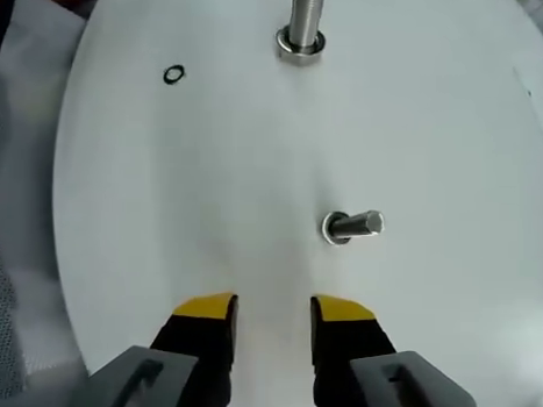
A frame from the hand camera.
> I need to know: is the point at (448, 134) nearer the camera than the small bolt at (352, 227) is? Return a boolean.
false
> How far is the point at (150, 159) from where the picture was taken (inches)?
6.0 inches
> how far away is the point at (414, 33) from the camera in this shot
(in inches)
6.9 inches
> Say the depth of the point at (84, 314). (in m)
0.134 metres
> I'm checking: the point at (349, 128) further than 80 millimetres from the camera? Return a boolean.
true
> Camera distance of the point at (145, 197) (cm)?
14.8 centimetres
